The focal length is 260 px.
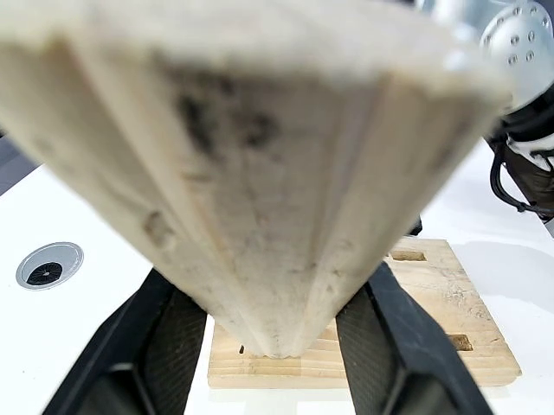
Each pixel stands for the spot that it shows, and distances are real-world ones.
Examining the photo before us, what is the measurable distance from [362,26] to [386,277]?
5.3 cm

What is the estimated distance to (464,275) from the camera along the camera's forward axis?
0.25 metres

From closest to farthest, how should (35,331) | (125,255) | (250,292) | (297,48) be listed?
(297,48), (250,292), (35,331), (125,255)

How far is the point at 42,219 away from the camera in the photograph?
0.28m

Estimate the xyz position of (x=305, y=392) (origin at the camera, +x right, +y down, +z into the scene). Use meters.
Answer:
(0.021, 0.122, 0.195)

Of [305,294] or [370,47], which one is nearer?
[370,47]

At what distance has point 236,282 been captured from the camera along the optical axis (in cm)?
6.1

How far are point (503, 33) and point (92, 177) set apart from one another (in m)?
0.23

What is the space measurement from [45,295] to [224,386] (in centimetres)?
17.9

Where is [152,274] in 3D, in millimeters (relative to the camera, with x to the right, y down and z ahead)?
(-32, 12, 67)

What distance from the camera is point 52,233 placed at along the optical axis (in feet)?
0.89

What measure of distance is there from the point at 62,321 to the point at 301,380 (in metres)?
0.20

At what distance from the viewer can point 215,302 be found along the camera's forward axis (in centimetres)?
6.9

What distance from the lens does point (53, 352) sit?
7.86 inches

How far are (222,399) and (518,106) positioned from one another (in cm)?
30.5

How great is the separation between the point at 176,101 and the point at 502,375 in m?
0.28

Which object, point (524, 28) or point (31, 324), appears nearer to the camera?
point (524, 28)

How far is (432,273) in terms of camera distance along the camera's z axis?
247 millimetres

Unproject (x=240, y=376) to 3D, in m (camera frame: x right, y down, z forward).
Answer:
(-0.024, 0.100, 0.176)

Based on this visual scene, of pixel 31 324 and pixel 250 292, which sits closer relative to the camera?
pixel 250 292

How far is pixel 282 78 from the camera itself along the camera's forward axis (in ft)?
0.11

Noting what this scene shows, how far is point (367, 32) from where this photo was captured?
4.1 centimetres

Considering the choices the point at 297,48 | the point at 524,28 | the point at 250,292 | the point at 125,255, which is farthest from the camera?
the point at 125,255
